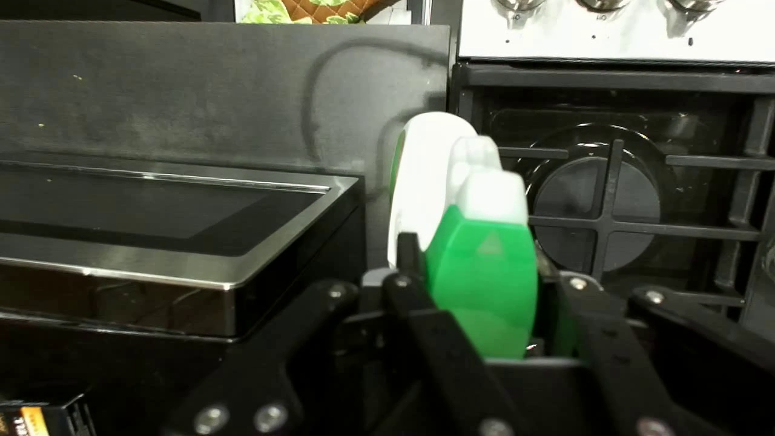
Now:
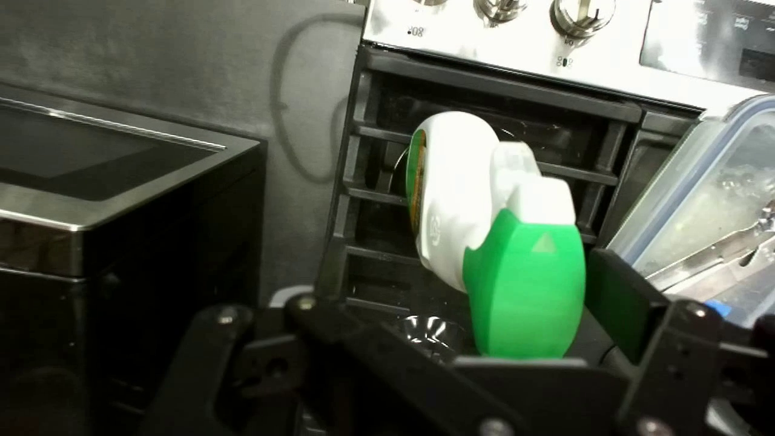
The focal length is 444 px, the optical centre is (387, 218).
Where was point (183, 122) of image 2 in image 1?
[281, 170]
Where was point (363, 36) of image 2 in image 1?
[459, 54]
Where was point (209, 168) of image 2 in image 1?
[323, 210]
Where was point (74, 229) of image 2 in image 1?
[227, 287]
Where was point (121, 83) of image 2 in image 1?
[222, 141]
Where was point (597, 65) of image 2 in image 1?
[730, 37]
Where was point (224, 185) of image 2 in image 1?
[336, 226]
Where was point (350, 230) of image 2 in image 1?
hidden
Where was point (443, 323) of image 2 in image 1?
hidden
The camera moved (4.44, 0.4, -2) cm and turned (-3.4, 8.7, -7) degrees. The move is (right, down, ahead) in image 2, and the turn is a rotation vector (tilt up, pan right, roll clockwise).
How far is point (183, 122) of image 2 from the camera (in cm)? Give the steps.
In image 1: (281, 170)
Lens distortion: small
Without the rotation = (281, 170) rotated by (3.4, -8.7, 7) degrees = (214, 122)
Disparity in x = 214 - 183 = 31 px
Pixels from centre = 214 - 387 = -173 px
Depth = (focal length × move right - pixels from centre × move ahead) / disparity = (444 × 4.44 - (-173) × (-2)) / 31 = (1971.36 - 346) / 31 = 1625.36 / 31 = 52.4 cm
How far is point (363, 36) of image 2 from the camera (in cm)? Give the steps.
In image 1: (459, 54)
Lens distortion: small
Without the rotation = (459, 54) rotated by (3.4, -8.7, 7) degrees = (413, 32)
Disparity in x = 413 - 363 = 50 px
Pixels from centre = 413 - 387 = 26 px
Depth = (focal length × move right - pixels from centre × move ahead) / disparity = (444 × 4.44 - 26 × (-2)) / 50 = (1971.36 - (-52)) / 50 = 2023.36 / 50 = 40.5 cm
